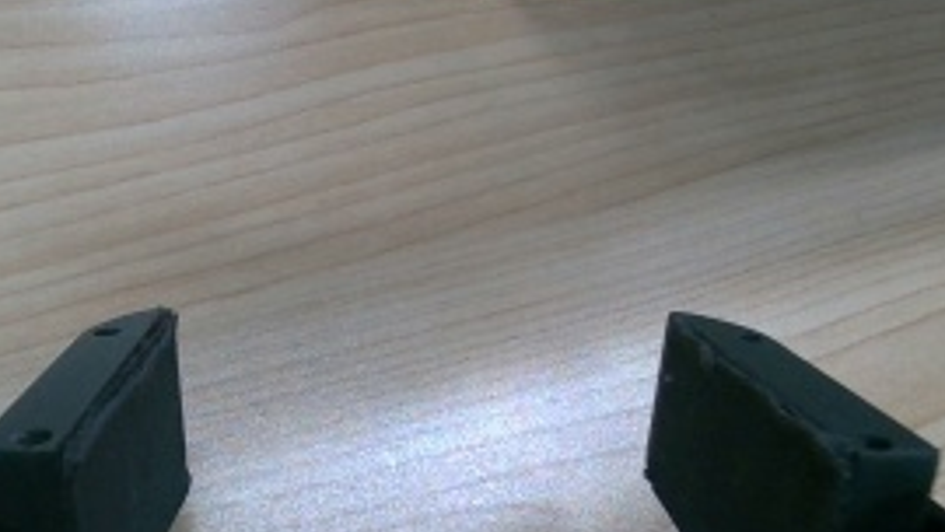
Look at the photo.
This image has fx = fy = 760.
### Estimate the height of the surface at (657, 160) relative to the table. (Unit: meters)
approx. 0.000 metres

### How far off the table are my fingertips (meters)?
approx. 0.019 metres

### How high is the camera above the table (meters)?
approx. 0.107 metres

